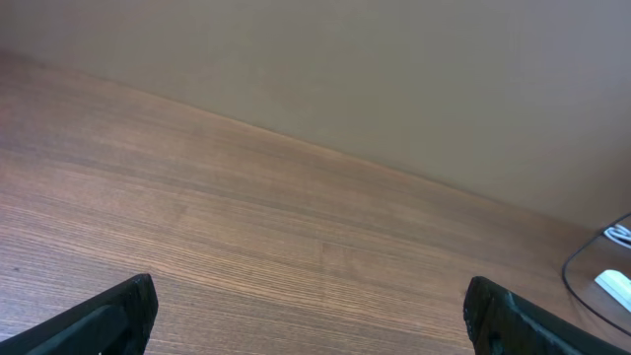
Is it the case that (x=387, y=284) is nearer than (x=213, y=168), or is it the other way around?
(x=387, y=284)

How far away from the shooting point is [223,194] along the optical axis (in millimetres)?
402

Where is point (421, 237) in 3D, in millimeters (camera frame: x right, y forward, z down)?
(156, 475, 87)

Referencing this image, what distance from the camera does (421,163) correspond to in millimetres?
658

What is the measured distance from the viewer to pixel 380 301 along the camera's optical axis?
13.37 inches

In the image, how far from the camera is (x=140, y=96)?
1.813 ft

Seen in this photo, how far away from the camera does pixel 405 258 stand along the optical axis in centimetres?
41.7

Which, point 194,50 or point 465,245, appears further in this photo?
point 194,50

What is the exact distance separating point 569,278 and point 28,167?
76.3 cm

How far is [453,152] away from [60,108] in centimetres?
66.7

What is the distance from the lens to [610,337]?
1.381 ft

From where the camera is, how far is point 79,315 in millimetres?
67

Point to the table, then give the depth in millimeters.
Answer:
(295, 227), 396 millimeters

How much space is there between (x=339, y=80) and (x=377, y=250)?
314 millimetres

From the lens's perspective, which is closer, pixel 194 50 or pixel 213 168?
pixel 213 168

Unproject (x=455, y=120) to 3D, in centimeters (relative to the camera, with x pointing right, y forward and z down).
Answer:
(26.6, 61.3, -11.1)

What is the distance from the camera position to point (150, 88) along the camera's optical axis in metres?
0.571

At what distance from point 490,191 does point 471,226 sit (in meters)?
0.187
